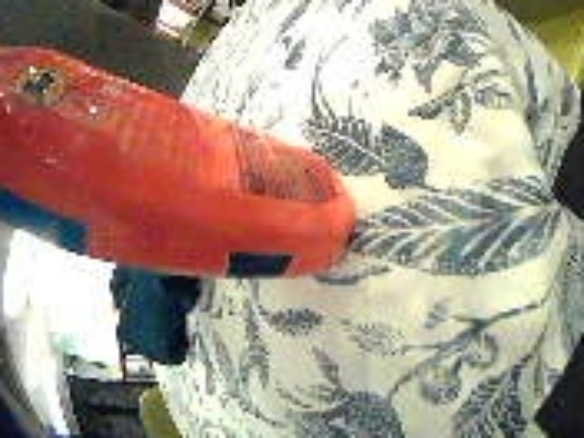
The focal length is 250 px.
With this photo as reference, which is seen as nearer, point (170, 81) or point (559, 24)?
point (559, 24)

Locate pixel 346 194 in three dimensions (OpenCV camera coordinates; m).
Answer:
(0.026, -0.012, 0.121)

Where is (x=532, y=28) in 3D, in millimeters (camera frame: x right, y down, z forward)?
(398, -330, 209)

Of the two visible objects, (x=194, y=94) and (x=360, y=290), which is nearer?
(x=360, y=290)

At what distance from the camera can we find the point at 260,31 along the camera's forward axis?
0.945ft

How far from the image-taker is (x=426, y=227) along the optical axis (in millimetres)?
89

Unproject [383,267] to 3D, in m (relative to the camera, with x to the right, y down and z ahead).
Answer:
(0.038, 0.022, 0.104)

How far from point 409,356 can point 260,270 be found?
6.8 cm

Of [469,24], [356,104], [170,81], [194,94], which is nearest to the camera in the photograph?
[469,24]

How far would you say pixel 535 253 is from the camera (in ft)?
0.183

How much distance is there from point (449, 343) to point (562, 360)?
0.050 metres

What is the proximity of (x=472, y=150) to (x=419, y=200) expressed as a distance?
3.0 centimetres

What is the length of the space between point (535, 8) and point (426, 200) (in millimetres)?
512

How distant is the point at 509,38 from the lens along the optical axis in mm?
103

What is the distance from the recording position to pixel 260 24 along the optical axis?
0.298 meters

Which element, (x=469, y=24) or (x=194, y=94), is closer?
(x=469, y=24)

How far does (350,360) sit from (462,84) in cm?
13.8

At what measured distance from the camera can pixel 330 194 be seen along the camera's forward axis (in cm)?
11.1

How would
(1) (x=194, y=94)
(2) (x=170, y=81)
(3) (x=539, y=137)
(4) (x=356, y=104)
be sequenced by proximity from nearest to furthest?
(4) (x=356, y=104), (3) (x=539, y=137), (1) (x=194, y=94), (2) (x=170, y=81)

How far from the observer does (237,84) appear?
0.974ft

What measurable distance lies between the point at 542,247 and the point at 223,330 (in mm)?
240

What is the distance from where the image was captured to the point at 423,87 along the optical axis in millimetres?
92

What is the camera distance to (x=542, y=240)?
0.055 m
